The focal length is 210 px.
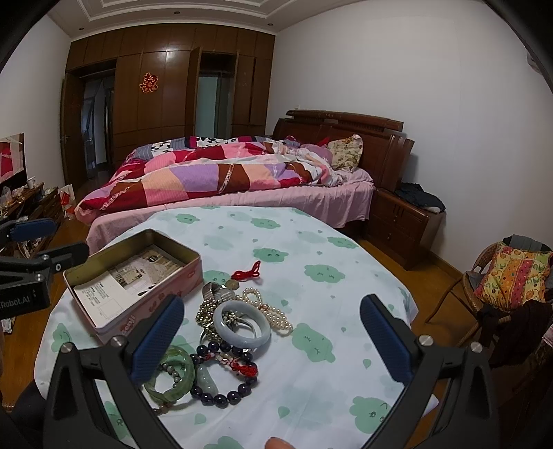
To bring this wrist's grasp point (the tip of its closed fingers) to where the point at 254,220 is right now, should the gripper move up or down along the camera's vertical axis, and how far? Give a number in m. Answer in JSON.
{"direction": "up", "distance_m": 0.073}

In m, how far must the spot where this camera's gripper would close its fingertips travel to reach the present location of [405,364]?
0.09

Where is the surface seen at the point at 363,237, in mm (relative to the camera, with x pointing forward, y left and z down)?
(1693, -805, 11)

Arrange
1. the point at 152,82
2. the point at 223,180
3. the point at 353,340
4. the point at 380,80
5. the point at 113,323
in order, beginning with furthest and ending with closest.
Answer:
the point at 152,82
the point at 380,80
the point at 223,180
the point at 353,340
the point at 113,323

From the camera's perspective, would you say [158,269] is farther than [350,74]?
No

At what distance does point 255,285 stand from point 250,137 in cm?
237.8

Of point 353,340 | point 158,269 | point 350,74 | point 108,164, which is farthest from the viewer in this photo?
point 108,164

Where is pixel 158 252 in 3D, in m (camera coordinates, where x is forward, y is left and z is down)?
(0.365, 0.212, 0.032)

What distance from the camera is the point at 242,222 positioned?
503 mm

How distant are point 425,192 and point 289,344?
1750mm

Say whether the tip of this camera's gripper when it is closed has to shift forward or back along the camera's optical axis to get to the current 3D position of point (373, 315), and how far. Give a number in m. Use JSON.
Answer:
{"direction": "back", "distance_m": 0.040}

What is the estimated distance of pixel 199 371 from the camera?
19.1cm

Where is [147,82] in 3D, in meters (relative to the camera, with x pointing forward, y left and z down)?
(2.135, 1.818, -2.294)

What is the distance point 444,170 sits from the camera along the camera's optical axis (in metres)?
1.21

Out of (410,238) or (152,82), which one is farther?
(152,82)

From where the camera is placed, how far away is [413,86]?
118.8cm

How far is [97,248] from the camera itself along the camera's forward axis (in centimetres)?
74.8

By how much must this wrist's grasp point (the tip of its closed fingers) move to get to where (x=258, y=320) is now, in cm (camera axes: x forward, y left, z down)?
(13.3, 1.6, 7.5)

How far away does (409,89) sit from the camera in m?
1.24

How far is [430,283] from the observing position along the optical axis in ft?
4.03

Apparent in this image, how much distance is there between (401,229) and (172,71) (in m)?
3.58

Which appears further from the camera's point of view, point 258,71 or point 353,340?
point 258,71

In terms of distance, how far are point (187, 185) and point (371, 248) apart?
1424 mm

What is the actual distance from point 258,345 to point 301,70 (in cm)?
333.4

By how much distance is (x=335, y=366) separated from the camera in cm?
20.4

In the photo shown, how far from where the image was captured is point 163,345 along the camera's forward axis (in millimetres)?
78

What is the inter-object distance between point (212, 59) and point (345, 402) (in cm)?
409.2
